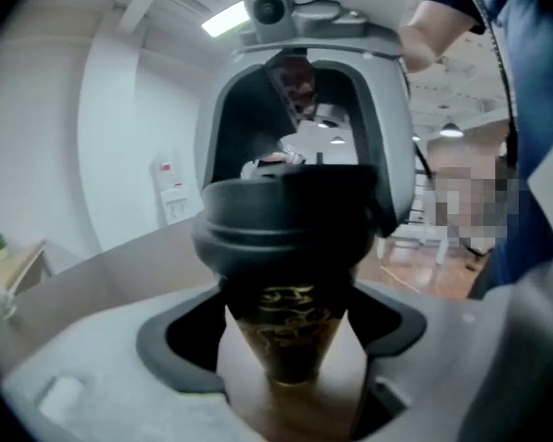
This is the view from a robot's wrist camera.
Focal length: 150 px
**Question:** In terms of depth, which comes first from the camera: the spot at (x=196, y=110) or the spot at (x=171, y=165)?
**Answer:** the spot at (x=171, y=165)

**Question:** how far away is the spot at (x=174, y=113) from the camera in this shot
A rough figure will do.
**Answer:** It's roughly 1.3 m from the lens.

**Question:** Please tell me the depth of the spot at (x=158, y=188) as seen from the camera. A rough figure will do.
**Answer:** 1.3 m from the camera.

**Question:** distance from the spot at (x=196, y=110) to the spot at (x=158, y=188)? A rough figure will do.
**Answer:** That's roughly 1.2 m.

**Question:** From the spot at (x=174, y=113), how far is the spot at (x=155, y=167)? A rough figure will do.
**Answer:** Around 0.7 m.

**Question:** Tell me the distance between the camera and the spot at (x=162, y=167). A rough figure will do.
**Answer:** The spot at (x=162, y=167) sits about 1.2 m away.

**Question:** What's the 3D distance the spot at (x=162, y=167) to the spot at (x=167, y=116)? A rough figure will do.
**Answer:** Best guess: 0.7 m.

